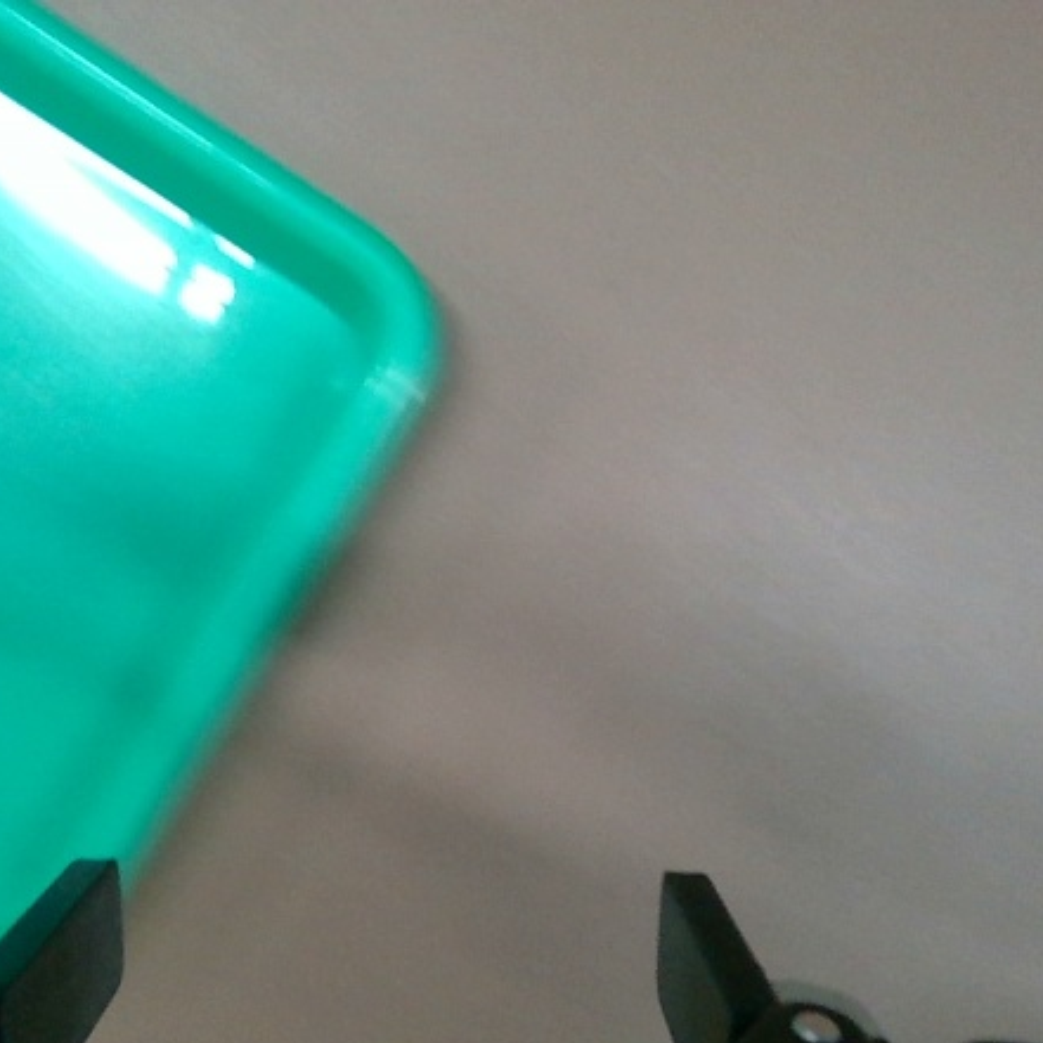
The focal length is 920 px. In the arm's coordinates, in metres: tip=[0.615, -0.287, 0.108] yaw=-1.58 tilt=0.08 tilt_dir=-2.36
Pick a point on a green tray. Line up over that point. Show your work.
Green tray: pixel (55, 379)
Where the gripper would land: (395, 734)
Offset right in the image ~ -0.089 m
Offset up in the image ~ 0.105 m
Image right, in the arm's axes = (cos(yaw), sin(yaw)) = (cos(-1.58), sin(-1.58)) = (-0.009, -1.000)
Image up, in the arm's axes = (-sin(yaw), cos(yaw)) = (1.000, -0.009)
Move = offset right * image right + offset up * image up = -0.089 * (-0.009, -1.000) + 0.105 * (1.000, -0.009) = (0.106, 0.088) m
Goal = tip + move = (0.615, -0.287) + (0.106, 0.088) = (0.721, -0.199) m
Length of the move = sqrt(0.106**2 + 0.088**2) = 0.138 m
Lined up before moving (within 0.02 m)? 0.138 >= 0.02, so no
